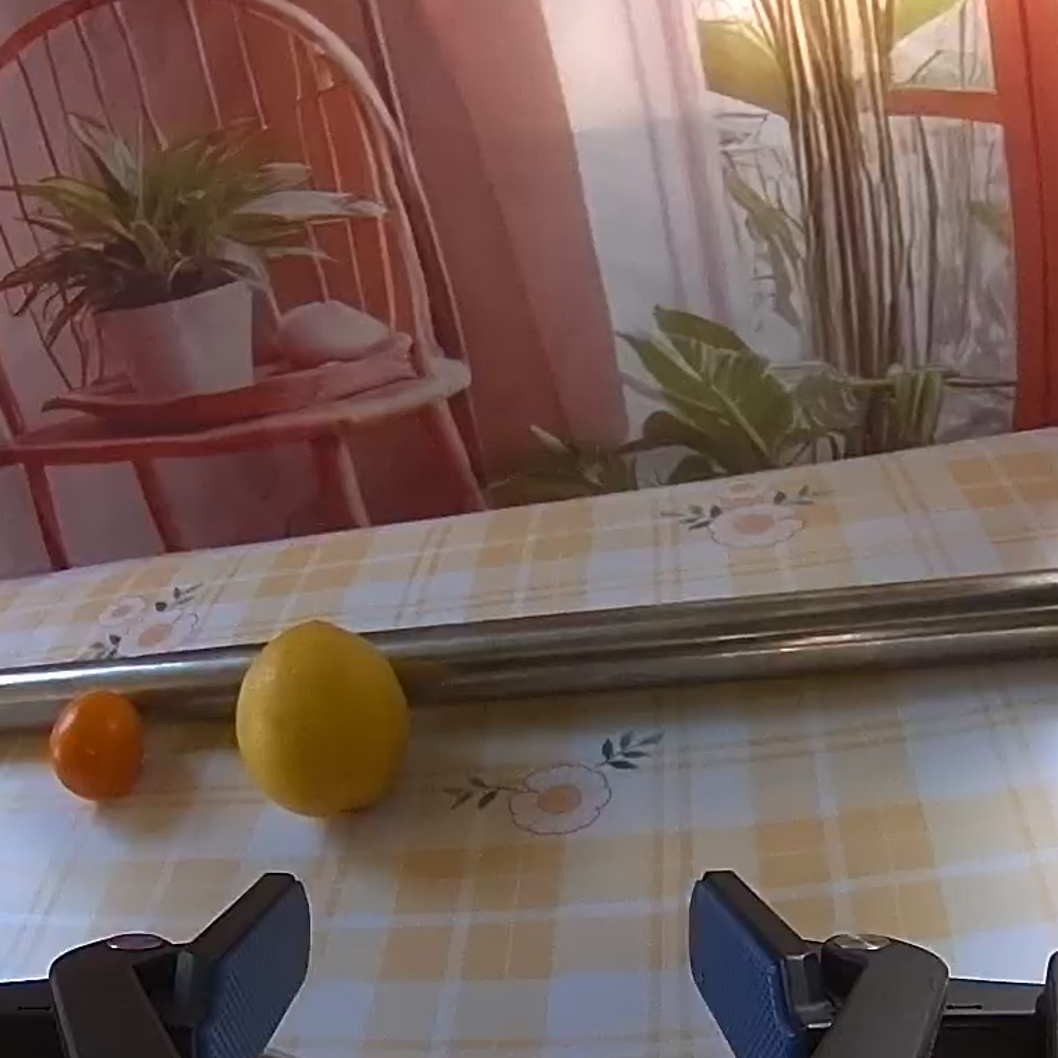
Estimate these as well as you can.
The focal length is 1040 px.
**Question:** Would pulling the small orange at (99, 728) to the right bring it closer to the centre of the photo?
1. yes 2. no
**Answer:** 1

**Question:** Which side of the small orange at (99, 728) needs a block so the lemon can't slide sideways into it, left or right, from the camera's view?
1. left 2. right
**Answer:** 2

**Question:** If every pixel's y were replaced by height minus y, which side would the lemon land on, right or left?
1. right 2. left
**Answer:** 2

